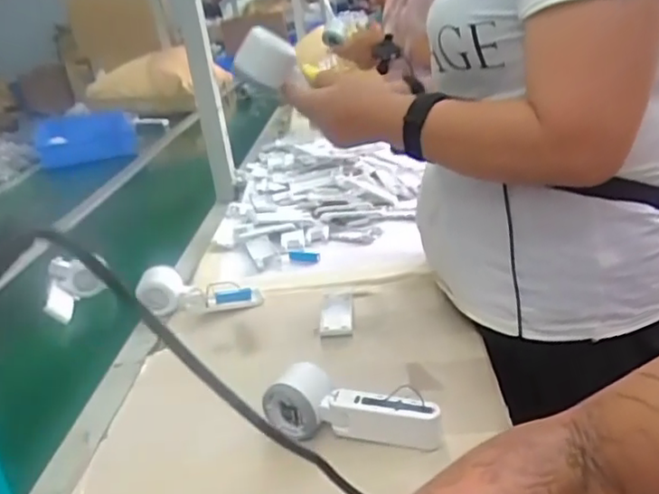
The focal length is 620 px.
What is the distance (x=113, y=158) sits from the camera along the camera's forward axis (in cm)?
186.7

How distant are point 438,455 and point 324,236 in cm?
50.5

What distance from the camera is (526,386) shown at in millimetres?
661

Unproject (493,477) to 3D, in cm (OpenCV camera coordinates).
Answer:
(8.7, 12.3, 33.7)

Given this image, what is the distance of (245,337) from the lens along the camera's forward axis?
769mm

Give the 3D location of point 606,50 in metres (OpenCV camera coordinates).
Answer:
(0.215, -0.153, 0.484)

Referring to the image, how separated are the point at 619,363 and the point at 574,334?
6.4 centimetres

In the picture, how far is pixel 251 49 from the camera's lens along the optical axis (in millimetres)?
613

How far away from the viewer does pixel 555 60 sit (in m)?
0.50

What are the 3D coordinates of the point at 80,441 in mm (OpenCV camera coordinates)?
(-247, 192, 621)

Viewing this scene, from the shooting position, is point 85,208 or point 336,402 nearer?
point 336,402

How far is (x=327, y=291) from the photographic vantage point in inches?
33.06

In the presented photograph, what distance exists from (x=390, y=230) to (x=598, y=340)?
415mm

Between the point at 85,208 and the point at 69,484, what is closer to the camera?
the point at 69,484

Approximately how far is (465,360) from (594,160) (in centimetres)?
25.7

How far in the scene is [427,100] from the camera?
0.61m

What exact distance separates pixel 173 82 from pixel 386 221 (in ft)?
5.09

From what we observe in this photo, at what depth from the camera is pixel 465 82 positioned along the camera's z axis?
2.128ft

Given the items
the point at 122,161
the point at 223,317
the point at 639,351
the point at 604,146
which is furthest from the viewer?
the point at 122,161

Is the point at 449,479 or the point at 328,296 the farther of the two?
the point at 328,296

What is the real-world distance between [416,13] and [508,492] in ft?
4.93

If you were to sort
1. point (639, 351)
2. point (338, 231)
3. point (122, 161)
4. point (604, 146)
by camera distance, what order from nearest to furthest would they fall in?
point (604, 146) < point (639, 351) < point (338, 231) < point (122, 161)

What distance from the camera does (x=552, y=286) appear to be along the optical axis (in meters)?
0.64
